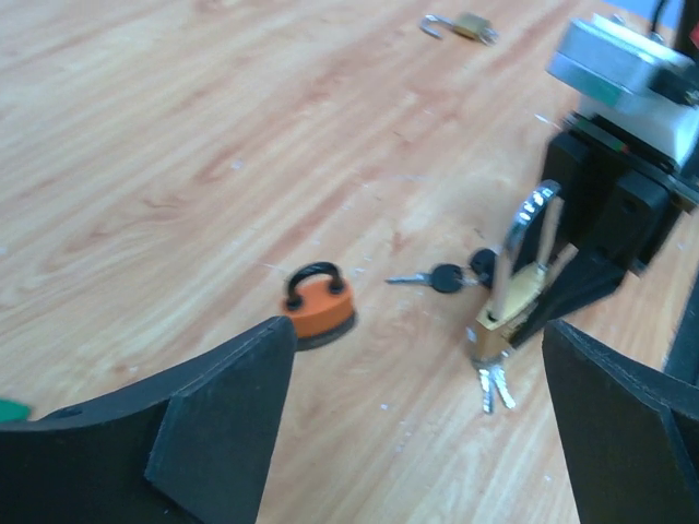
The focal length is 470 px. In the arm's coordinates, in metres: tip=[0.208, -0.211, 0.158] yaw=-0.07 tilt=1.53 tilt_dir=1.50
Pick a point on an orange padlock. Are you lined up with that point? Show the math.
Orange padlock: pixel (319, 306)
Spot straight below the gripper: (393, 457)
Gap right in the picture ≈ -0.047 m
Gap up in the picture ≈ 0.069 m
Picture right, in the arm's axes = (cos(yaw), sin(yaw)) = (cos(-0.07), sin(-0.07)) = (0.998, -0.070)
Picture up, in the arm's axes = (-sin(yaw), cos(yaw)) = (0.070, 0.998)
Move = gap right * picture right + gap up * picture up = -0.047 * (0.998, -0.070) + 0.069 * (0.070, 0.998) = (-0.042, 0.072) m
Goal = tip + move = (0.208, -0.211) + (-0.042, 0.072) = (0.166, -0.139) m
Distance to move = sqrt((-0.042)^2 + 0.072^2) = 0.083 m
Lined up (within 0.02 m)? 0.083 >= 0.02, so no
